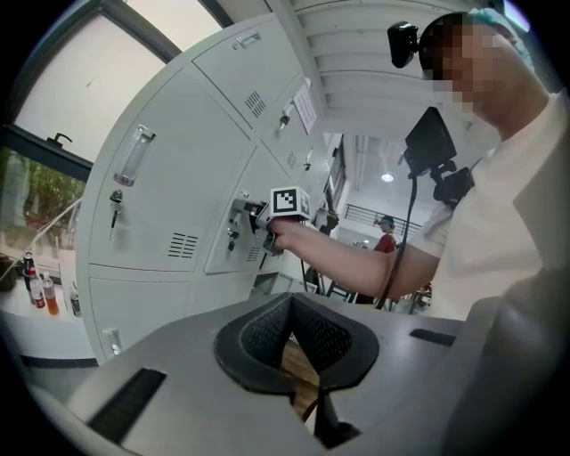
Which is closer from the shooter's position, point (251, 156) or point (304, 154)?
point (251, 156)

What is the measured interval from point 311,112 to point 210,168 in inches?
24.84

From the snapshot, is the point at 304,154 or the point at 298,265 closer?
the point at 304,154

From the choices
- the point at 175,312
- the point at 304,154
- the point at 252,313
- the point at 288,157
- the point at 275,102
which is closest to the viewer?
the point at 252,313

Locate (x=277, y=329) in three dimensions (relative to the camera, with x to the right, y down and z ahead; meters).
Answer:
(-0.008, 0.073, 0.082)

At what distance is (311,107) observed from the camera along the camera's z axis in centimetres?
56.6

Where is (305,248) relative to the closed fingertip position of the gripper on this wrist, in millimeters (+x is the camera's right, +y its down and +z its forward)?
(28, -7, 171)

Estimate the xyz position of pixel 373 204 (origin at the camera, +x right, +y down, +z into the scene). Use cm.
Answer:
(395.3, -106.2, 565.8)

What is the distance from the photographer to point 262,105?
1.117 feet

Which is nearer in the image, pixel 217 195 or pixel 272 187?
pixel 217 195

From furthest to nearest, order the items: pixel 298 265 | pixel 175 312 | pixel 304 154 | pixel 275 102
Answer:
pixel 298 265
pixel 304 154
pixel 275 102
pixel 175 312

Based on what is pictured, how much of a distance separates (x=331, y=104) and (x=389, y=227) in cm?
183.8

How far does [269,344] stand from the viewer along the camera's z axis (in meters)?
0.072

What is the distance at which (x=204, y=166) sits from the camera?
0.276 m

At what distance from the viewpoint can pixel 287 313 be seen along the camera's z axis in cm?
9.5

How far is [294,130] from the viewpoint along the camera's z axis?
1.720 feet

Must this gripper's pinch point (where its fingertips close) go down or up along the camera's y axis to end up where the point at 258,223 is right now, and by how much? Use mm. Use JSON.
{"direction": "up", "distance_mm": 60}

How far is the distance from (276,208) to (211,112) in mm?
283

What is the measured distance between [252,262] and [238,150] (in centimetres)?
42.8

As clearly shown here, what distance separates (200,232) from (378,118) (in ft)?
6.445

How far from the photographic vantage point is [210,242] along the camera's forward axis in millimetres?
355

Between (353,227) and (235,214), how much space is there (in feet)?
21.119

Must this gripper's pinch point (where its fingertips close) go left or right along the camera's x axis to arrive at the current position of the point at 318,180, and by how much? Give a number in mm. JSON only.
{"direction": "right", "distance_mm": 207}

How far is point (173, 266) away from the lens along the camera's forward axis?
26.8cm

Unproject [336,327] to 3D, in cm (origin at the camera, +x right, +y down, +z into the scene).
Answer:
(2.6, 5.5, 6.2)

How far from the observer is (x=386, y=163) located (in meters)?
4.222

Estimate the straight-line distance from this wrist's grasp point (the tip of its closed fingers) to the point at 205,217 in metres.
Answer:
0.320
